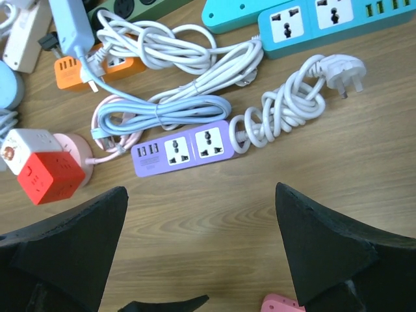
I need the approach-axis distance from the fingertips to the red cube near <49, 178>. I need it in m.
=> 0.132m
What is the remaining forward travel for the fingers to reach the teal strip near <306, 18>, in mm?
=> 219mm
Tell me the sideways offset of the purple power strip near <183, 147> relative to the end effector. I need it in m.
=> Left by 0.029m
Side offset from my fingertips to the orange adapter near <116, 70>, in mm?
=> Left by 133mm
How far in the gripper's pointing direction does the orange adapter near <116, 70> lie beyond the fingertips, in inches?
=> 10.4in
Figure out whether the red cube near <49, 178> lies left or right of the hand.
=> Left
